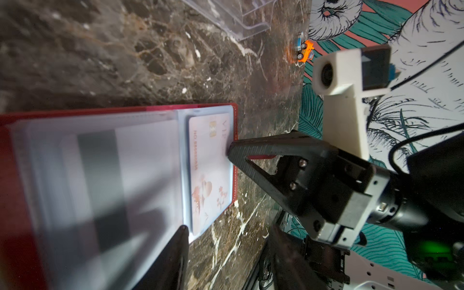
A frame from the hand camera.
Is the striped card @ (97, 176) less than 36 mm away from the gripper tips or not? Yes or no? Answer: no
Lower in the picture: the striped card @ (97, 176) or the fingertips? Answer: the fingertips
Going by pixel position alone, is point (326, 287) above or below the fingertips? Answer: below
